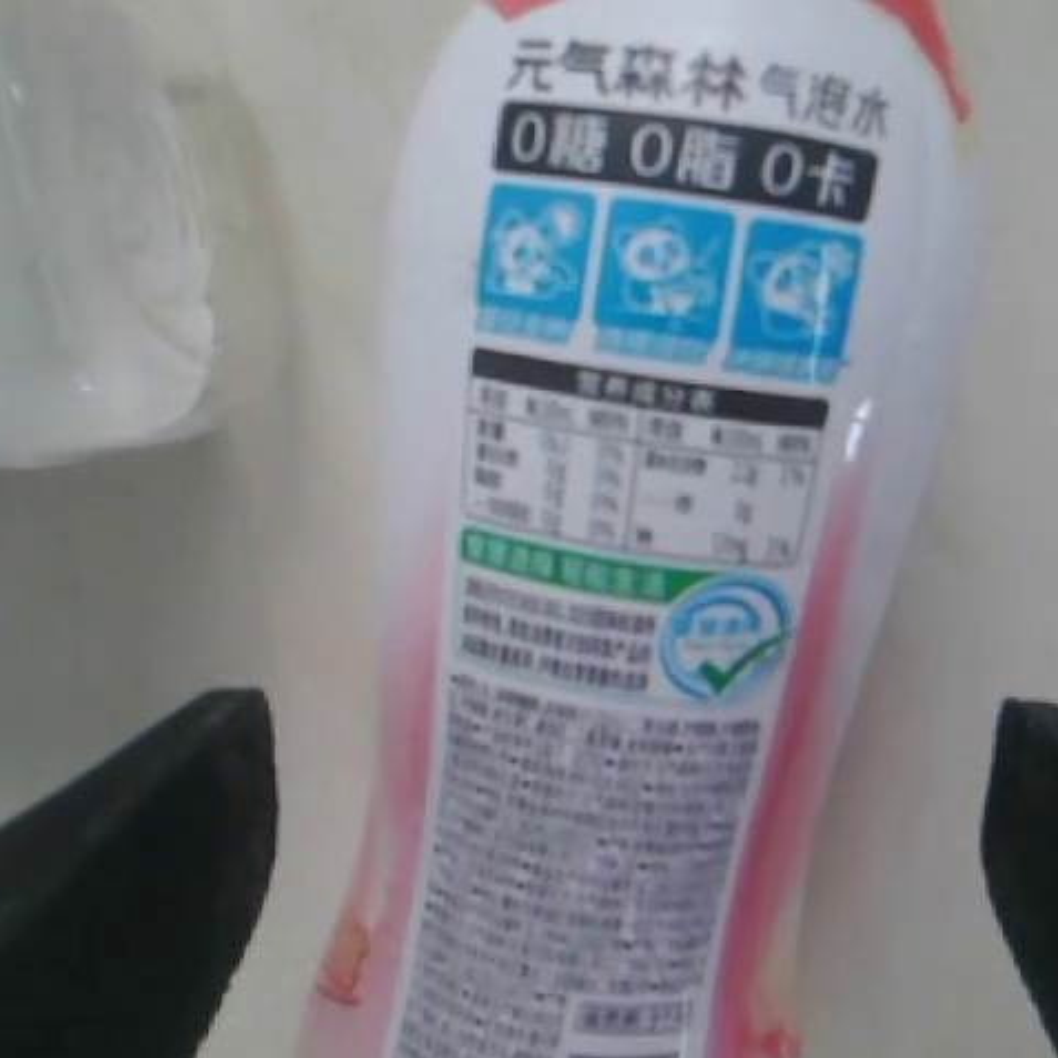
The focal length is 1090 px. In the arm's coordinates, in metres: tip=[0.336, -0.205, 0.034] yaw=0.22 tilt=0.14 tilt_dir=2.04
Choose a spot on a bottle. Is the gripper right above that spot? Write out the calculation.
Bottle: at (659, 555)
Going straight down, the gripper lands at: (647, 774)
Offset right in the picture: about 0.001 m
Offset up in the picture: about 0.027 m
Picture right, in the arm's axes = (cos(yaw), sin(yaw)) = (cos(0.22), sin(0.22)) = (0.976, 0.218)
Picture up, in the arm's axes = (-sin(yaw), cos(yaw)) = (-0.218, 0.976)
Move = offset right * picture right + offset up * picture up = 0.001 * (0.976, 0.218) + 0.027 * (-0.218, 0.976) = (-0.005, 0.027) m
Target = tip + move = (0.336, -0.205) + (-0.005, 0.027) = (0.331, -0.178) m
Length of the move = sqrt((-0.005)^2 + 0.027^2) = 0.027 m
Lined up (within 0.02 m)? 0.027 >= 0.02, so no
